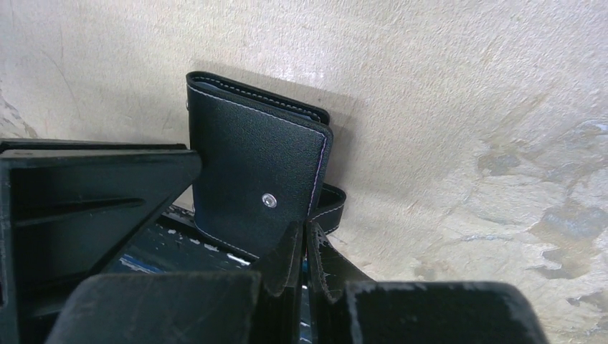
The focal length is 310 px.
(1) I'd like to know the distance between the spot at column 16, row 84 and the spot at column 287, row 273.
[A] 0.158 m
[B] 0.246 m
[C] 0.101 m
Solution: B
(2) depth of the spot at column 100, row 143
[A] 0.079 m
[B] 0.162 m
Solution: B
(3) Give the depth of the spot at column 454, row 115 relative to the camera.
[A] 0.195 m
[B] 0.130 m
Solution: B
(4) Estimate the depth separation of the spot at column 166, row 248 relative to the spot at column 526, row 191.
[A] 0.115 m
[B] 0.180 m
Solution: A
